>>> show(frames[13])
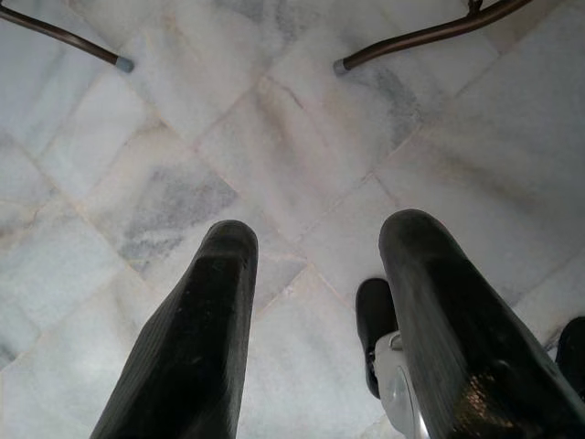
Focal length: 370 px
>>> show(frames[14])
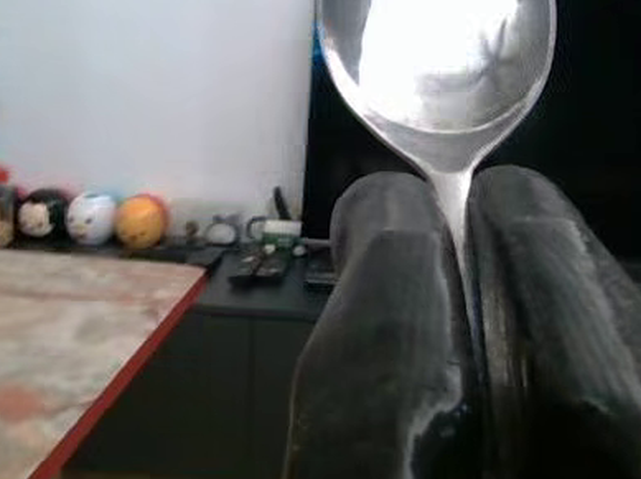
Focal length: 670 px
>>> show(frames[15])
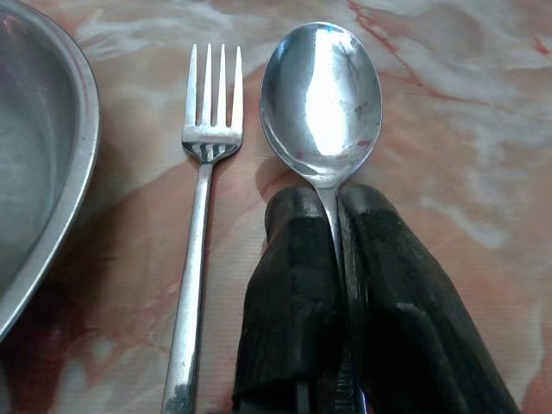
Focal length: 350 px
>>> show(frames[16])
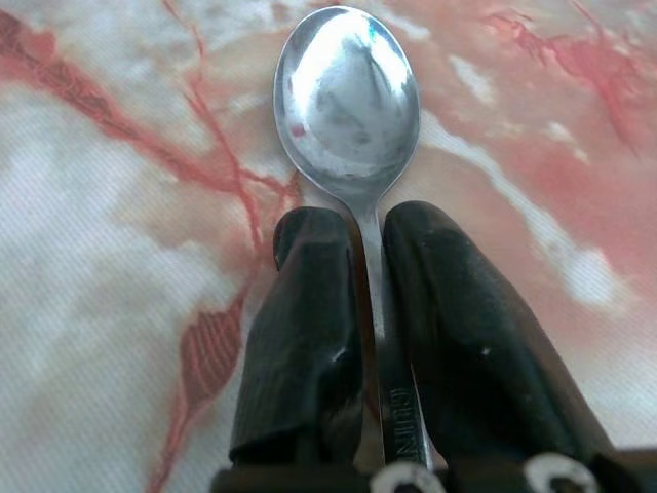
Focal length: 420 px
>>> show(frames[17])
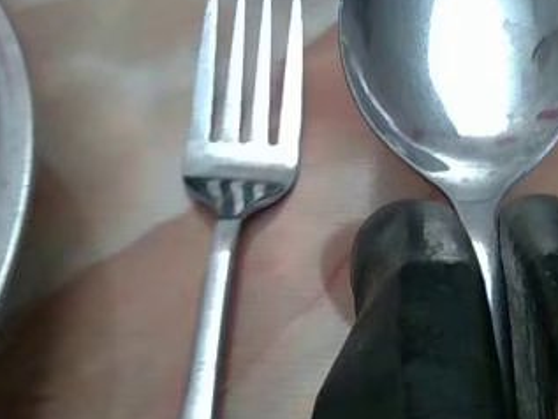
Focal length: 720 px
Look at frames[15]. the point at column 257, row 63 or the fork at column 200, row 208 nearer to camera the fork at column 200, row 208
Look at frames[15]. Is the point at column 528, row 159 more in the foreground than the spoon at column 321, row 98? no
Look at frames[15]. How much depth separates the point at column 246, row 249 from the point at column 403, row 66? roughly 7.0 cm
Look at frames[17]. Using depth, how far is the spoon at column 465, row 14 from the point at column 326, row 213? roughly 4.5 cm
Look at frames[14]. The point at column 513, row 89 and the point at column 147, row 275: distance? roughly 77.1 cm
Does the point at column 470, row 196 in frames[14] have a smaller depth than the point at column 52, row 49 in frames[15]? yes
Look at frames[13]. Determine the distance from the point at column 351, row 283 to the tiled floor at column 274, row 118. roughly 32.8 cm
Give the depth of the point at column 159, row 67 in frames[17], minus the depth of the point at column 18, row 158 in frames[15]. 4.3 cm
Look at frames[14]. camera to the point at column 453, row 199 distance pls roughly 9.7 cm
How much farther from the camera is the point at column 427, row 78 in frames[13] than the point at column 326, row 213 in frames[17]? 53.0 cm
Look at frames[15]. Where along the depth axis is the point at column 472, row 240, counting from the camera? roughly 12.0 cm
